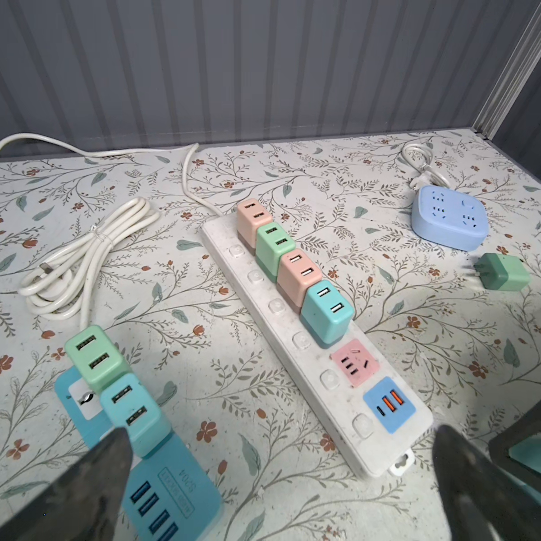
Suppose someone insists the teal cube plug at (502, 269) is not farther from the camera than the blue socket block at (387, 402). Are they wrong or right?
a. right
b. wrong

b

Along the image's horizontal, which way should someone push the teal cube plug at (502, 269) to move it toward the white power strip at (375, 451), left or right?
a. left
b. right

a

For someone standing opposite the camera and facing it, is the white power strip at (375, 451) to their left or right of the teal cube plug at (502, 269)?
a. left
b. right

b

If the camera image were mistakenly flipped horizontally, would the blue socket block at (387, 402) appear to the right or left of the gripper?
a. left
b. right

a

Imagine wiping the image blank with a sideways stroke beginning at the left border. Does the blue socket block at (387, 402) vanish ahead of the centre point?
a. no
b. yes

a

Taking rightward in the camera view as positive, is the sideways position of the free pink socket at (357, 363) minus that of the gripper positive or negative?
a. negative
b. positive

b

